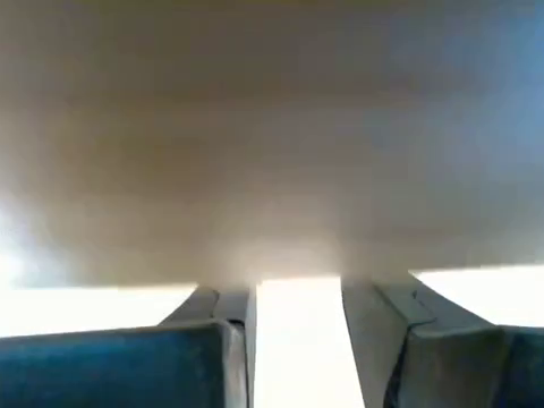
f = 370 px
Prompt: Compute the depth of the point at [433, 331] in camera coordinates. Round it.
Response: It's about 6 cm away.

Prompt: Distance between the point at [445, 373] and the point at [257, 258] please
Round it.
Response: Estimated: 3 cm.

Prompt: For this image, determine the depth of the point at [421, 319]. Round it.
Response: The point at [421, 319] sits about 6 cm away.

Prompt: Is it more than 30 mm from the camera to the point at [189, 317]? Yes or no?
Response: Yes.

